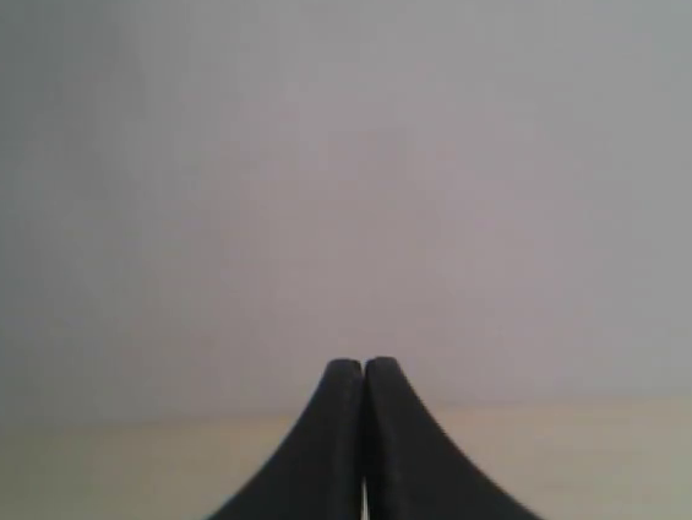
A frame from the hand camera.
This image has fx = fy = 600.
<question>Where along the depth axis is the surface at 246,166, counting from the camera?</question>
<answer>656 millimeters</answer>
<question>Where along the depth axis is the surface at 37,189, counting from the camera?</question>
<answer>737 millimeters</answer>
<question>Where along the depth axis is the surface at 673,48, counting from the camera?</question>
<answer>506 millimeters</answer>
